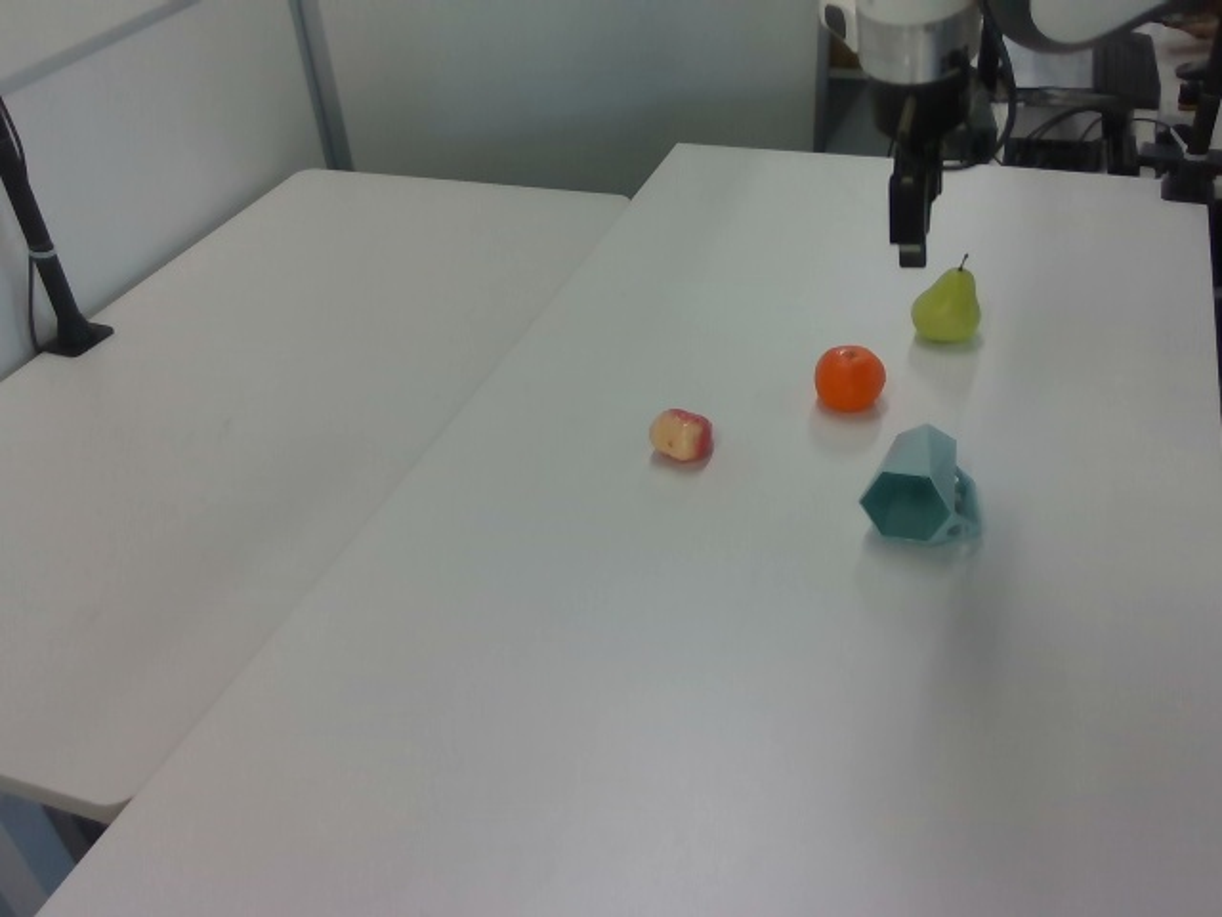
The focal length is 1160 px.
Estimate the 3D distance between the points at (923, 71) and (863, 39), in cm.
4.9
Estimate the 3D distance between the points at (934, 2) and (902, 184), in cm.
13.6
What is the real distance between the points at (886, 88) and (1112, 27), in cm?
18.5
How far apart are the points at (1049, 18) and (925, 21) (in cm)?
11.9
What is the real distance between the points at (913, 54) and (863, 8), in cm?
4.8
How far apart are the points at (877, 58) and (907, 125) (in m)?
0.061
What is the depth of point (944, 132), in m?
0.883
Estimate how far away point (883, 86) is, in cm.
87.0
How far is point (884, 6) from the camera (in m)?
0.808
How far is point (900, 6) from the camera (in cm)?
80.2
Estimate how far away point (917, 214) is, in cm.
89.8
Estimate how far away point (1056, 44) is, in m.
0.726
